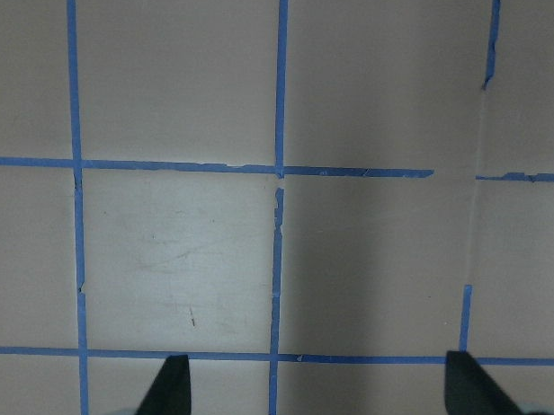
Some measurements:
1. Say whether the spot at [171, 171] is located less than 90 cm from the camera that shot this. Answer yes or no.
yes
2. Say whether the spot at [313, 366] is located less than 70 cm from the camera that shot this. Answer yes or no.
yes
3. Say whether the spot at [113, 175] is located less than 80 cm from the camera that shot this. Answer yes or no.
yes
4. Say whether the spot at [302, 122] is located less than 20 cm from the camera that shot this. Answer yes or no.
no
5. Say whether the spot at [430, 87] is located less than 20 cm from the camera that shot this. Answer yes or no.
no
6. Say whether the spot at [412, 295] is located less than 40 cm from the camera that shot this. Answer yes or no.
no
